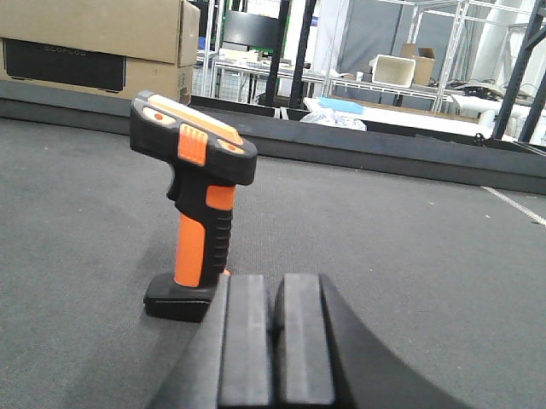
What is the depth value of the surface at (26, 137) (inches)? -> Maybe 31 in.
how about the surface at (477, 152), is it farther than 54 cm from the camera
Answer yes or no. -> yes
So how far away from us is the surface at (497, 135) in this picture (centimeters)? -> Its depth is about 201 cm.
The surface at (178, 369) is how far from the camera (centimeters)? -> The camera is 8 cm from the surface at (178, 369).
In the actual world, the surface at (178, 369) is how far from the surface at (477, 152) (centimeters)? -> Somewhere around 102 cm.
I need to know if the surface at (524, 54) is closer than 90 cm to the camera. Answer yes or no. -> no
